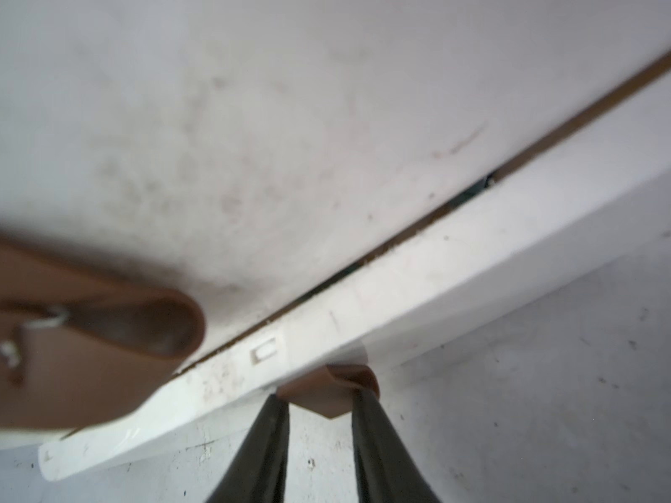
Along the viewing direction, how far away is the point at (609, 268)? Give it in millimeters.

110 millimeters

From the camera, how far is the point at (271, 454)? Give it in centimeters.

7.3 centimeters

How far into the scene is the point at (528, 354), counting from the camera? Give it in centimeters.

11.5 centimeters

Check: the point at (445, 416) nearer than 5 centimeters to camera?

No

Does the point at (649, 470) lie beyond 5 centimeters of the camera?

Yes

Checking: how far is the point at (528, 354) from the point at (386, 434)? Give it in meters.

0.074 meters

